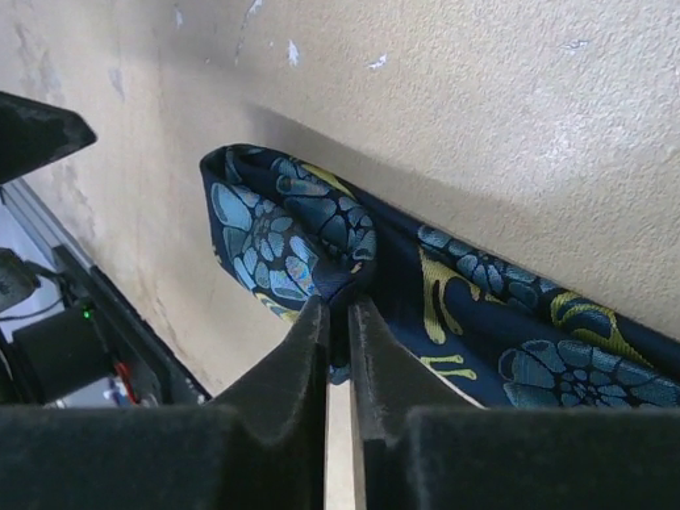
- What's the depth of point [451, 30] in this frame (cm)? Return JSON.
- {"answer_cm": 13}
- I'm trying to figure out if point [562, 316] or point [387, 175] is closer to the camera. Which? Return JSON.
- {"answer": "point [562, 316]"}
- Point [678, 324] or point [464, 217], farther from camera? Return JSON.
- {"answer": "point [464, 217]"}
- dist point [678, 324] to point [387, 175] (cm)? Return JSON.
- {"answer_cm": 8}
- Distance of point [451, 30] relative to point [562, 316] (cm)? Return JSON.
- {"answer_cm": 7}
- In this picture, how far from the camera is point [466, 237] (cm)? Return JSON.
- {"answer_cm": 15}
